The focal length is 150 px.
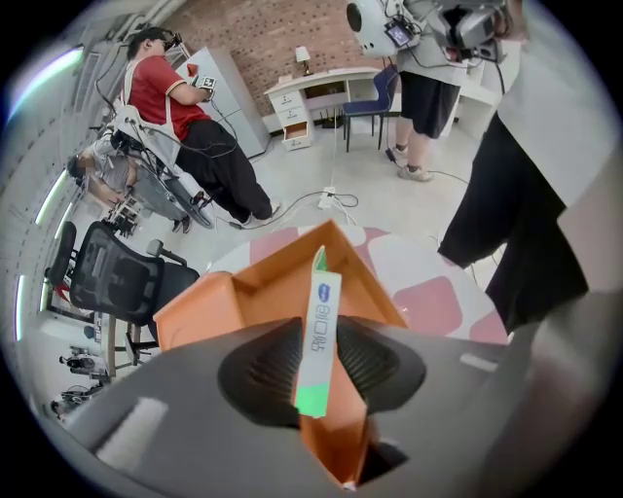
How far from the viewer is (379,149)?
4.339 ft

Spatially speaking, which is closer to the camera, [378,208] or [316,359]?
[316,359]

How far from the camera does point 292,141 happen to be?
4.962ft

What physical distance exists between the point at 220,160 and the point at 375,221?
3.437 feet

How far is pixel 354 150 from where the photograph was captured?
4.564ft

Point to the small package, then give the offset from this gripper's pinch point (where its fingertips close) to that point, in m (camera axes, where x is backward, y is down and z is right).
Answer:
(319, 330), offset (0.003, 0.011, -0.003)

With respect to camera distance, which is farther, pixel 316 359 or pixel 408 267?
pixel 408 267

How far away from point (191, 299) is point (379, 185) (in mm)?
1348

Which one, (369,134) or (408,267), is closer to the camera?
(408,267)

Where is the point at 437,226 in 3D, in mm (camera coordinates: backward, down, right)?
(-875, -164, 894)

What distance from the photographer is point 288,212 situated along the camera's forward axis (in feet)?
3.988

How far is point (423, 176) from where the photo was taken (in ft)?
3.284

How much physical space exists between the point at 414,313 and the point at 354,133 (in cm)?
210.7

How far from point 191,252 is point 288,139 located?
5.598ft

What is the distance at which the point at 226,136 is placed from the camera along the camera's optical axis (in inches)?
24.17

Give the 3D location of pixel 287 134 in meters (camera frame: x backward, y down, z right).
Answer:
(-1.569, -1.445, -0.334)

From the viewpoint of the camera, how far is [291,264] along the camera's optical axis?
17.0cm

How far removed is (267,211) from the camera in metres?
1.115
